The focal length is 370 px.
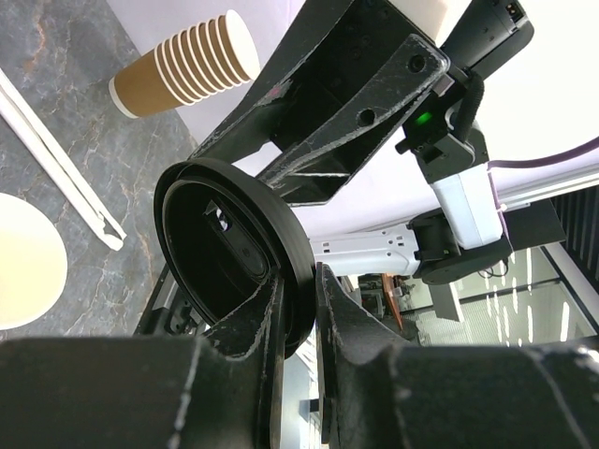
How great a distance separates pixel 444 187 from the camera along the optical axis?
0.372 meters

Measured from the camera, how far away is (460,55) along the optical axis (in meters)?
0.241

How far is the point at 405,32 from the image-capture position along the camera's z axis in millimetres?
176

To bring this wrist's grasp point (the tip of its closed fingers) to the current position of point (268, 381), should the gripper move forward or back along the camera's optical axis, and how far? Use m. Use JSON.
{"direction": "back", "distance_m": 0.076}

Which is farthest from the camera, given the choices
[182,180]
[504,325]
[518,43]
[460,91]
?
[504,325]

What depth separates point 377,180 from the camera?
795 millimetres

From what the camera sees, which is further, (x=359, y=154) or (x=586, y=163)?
(x=586, y=163)

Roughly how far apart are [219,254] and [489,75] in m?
0.234

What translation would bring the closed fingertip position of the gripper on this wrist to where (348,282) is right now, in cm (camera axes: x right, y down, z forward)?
(18.0, 21.6, 135.5)

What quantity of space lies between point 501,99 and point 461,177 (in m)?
0.410

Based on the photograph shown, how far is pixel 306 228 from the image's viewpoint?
2.952ft

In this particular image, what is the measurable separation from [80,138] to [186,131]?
0.858ft

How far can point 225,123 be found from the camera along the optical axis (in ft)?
0.569

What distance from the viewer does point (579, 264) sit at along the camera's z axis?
324.4cm

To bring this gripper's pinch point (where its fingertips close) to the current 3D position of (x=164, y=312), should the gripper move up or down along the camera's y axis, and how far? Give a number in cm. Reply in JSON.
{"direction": "down", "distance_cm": 9.6}

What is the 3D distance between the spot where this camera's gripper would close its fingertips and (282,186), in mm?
57

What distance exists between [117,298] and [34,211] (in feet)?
0.624

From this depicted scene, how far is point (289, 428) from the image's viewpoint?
2.394 feet

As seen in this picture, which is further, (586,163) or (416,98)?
(586,163)

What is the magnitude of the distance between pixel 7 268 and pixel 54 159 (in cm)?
20.3

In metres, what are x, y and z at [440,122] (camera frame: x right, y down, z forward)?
(0.105, -0.081, 0.284)

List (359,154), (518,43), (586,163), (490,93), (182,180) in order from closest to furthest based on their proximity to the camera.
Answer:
(182,180) < (359,154) < (518,43) < (490,93) < (586,163)

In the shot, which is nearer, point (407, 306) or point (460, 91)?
point (460, 91)

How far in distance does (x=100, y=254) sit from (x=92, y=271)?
0.024 meters

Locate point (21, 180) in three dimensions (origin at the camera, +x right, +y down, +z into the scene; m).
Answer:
(-0.274, -0.044, 0.350)

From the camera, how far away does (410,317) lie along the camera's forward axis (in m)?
4.438

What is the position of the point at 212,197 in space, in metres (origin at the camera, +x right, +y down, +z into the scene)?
(-0.038, -0.012, 0.152)
